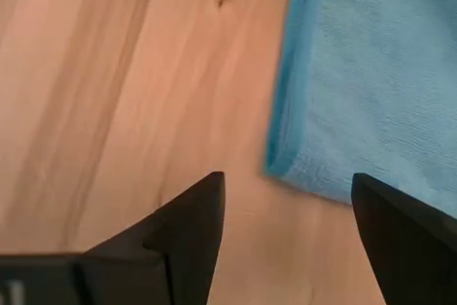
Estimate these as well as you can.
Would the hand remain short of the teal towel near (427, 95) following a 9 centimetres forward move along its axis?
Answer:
No.
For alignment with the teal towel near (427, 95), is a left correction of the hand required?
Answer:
No.
